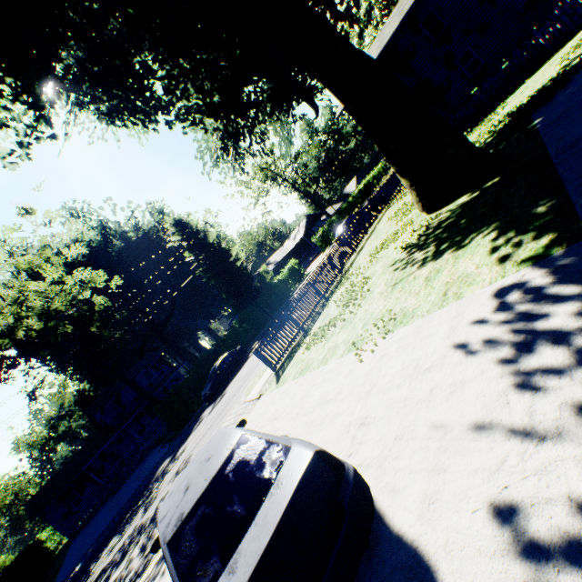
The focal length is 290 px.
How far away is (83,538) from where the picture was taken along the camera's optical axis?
79.7 feet

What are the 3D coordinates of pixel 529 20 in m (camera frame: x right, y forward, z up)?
(14.42, 17.58, 16.34)

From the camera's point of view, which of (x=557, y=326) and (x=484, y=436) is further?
(x=557, y=326)

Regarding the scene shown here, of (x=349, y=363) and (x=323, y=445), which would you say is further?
(x=349, y=363)

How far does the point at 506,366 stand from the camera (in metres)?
3.21

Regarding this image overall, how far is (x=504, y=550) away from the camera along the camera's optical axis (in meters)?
2.09

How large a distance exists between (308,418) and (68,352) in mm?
26397

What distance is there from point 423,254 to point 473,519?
265 inches

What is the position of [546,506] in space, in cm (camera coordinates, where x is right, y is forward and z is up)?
(182, 208, -154)

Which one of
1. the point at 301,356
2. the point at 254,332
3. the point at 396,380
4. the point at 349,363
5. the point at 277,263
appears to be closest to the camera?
the point at 396,380

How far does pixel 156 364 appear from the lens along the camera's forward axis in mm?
43000

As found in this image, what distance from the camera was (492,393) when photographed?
10.2 feet

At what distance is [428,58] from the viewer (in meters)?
20.7

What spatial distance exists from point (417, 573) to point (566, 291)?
324cm

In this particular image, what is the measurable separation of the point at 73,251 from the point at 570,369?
92.4 feet

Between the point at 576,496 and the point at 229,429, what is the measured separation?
139 inches

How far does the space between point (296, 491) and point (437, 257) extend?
6222mm

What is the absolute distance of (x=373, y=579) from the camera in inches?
105

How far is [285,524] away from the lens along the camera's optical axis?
2439mm

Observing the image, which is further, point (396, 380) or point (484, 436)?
point (396, 380)

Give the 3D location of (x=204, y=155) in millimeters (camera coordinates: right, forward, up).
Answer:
(-5572, 18672, 8723)

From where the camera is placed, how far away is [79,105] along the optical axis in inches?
476

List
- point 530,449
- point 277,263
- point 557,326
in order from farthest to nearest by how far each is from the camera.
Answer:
point 277,263
point 557,326
point 530,449
